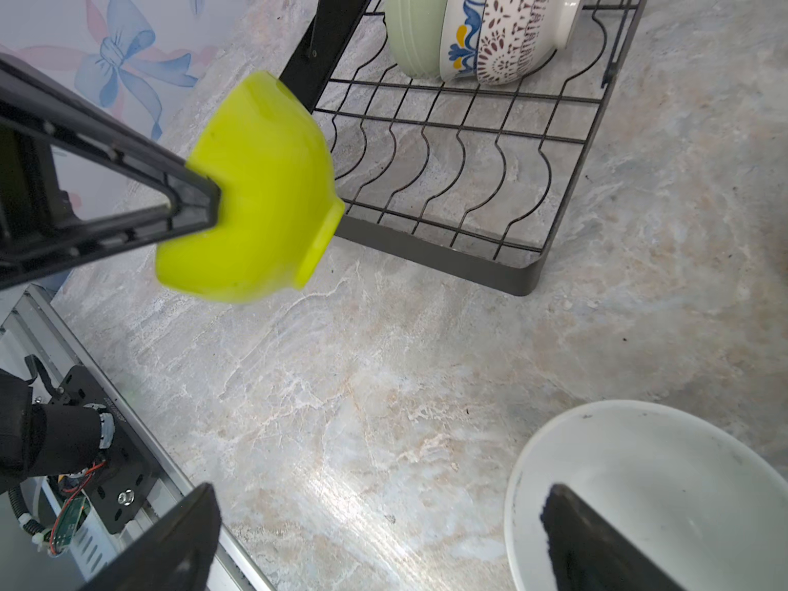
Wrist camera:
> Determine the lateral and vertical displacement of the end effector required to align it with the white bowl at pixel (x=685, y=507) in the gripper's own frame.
The in-plane displacement from the gripper axis to the white bowl at pixel (x=685, y=507) amounts to 7.1 inches to the right and 4.1 inches down.
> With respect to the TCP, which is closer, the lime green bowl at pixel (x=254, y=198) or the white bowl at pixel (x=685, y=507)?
The lime green bowl is the nearer one.
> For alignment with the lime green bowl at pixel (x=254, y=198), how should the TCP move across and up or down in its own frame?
Move 2.2 inches to the left and 2.4 inches up.
